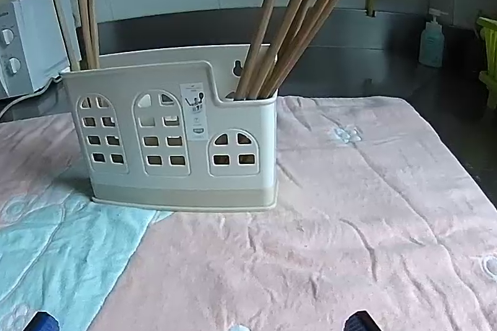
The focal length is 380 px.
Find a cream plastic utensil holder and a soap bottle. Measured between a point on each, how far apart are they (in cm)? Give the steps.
Cream plastic utensil holder: at (163, 136), depth ≈ 33.1 cm
Soap bottle: at (432, 41), depth ≈ 80.0 cm
Offset across the image ≈ 75.9 cm
Depth offset = 80.0 - 33.1 = 46.9 cm
Distance = sqrt(offset across the image^2 + depth offset^2) = sqrt(75.9^2 + 46.9^2) = 89.2 cm
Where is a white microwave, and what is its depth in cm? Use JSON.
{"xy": [2, 52], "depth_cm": 77.5}
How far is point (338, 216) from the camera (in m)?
0.337
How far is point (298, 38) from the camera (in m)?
0.245
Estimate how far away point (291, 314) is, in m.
0.256
